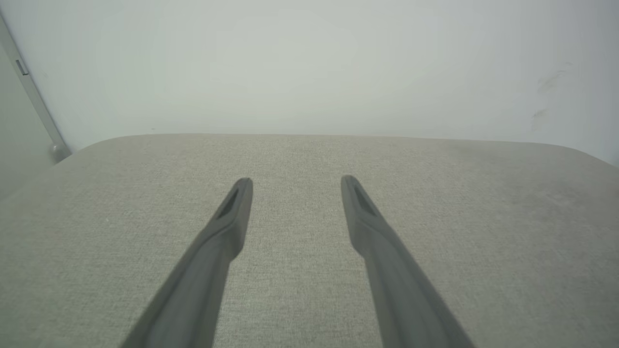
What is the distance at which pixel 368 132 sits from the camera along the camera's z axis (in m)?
0.695

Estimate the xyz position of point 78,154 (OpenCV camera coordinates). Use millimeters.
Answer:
(-409, -20, 407)

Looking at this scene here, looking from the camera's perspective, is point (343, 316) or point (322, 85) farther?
point (322, 85)

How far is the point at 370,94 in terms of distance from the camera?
639 millimetres

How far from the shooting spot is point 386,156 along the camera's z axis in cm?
40.2

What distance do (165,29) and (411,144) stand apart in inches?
23.92

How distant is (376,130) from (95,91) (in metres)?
0.779

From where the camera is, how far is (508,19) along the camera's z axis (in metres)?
0.552

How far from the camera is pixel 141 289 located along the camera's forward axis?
195 mm

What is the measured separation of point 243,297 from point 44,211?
28.0 cm

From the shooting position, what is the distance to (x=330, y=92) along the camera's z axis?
63.2 centimetres

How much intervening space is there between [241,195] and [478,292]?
0.780 ft

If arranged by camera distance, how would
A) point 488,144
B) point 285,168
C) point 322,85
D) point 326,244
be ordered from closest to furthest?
point 326,244 → point 285,168 → point 488,144 → point 322,85

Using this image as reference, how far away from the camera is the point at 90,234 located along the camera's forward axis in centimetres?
24.2

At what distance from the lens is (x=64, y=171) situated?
1.146 feet

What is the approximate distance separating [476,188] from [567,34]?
0.623 m

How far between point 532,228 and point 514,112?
1.919 feet

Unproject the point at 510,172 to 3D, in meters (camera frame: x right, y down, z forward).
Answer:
(0.331, 0.011, 0.378)

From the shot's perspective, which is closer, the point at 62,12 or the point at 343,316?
the point at 343,316

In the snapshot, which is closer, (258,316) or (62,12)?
(258,316)

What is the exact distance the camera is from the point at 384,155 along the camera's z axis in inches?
16.10

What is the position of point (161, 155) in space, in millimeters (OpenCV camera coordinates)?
(-241, -16, 386)

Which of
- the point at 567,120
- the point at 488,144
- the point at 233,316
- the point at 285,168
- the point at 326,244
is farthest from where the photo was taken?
the point at 567,120
